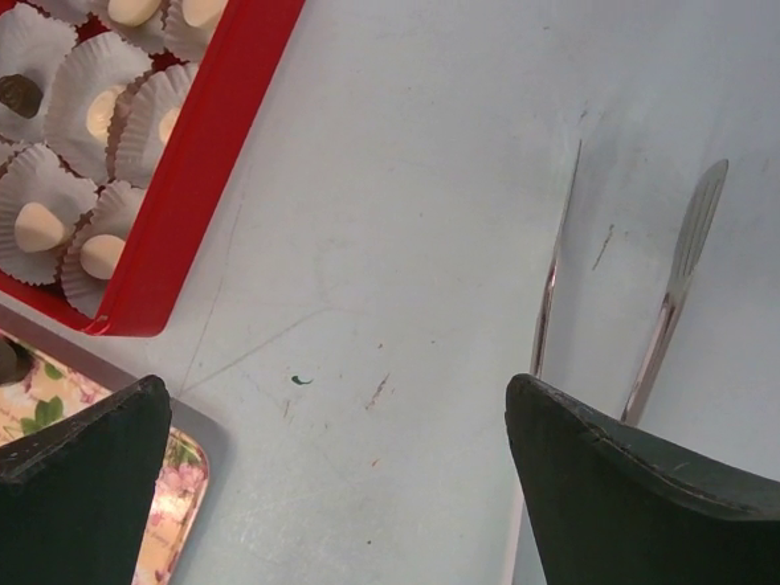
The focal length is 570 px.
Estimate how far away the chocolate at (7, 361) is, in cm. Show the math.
Actual size ≈ 3.1 cm
Opposite edges: (7, 336), (7, 385)
Size in the image = 385 − 336 = 49 px
Depth = focal length × actual size / size in the image = 570 × 3.1 / 49 = 36.1 cm
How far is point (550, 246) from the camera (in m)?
0.30
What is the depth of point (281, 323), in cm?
33.8
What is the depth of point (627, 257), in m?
0.29
